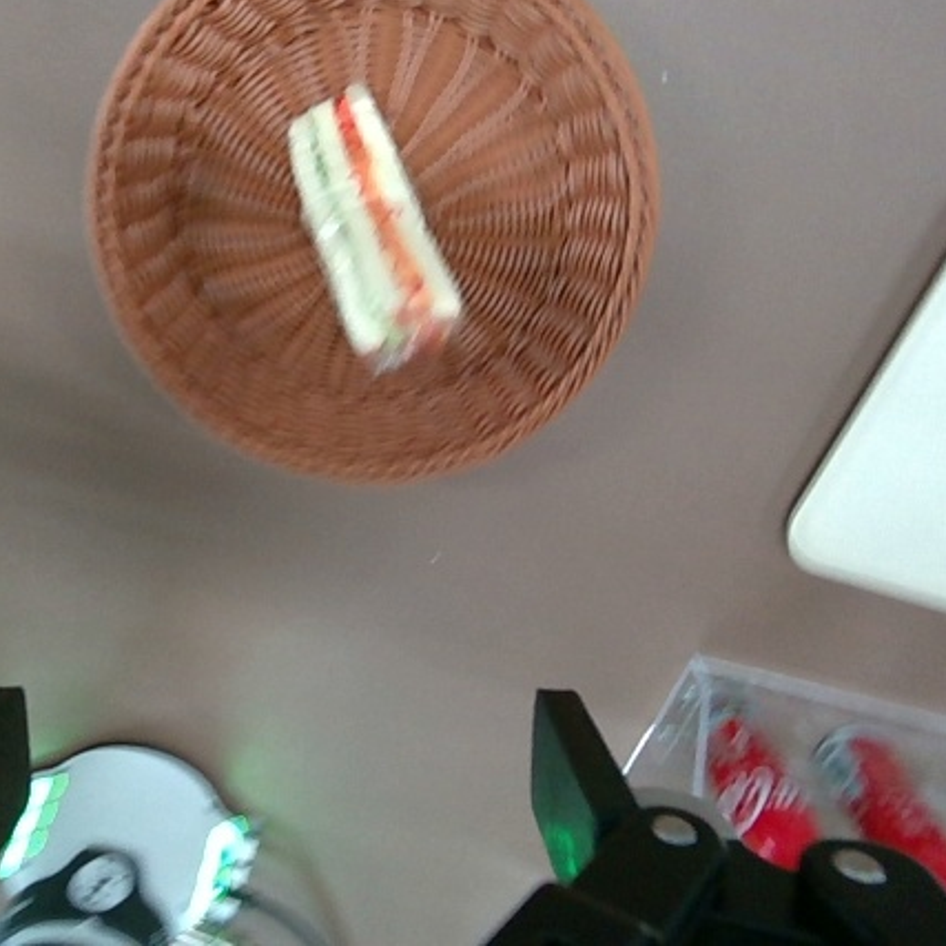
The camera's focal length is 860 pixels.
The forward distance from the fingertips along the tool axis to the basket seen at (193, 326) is fourteen inches.
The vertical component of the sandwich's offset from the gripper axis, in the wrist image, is four inches up.
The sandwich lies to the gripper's right.
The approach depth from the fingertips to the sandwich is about ten inches.
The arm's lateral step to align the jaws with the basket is three inches to the left.
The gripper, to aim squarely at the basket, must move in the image up.
